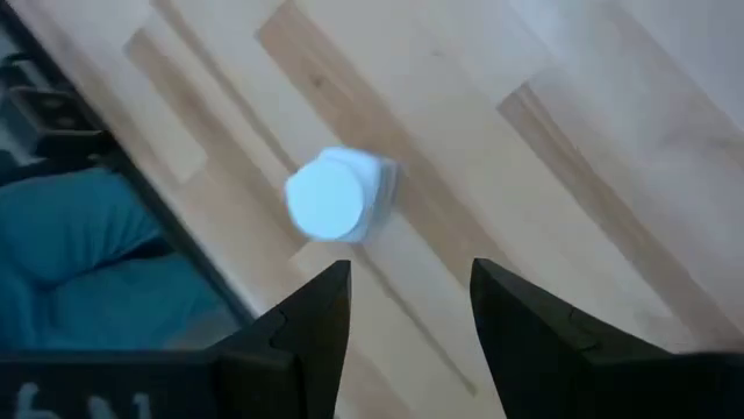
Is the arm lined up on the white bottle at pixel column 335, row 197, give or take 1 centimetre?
Nope.
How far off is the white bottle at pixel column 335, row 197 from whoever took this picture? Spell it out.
Eighteen centimetres.
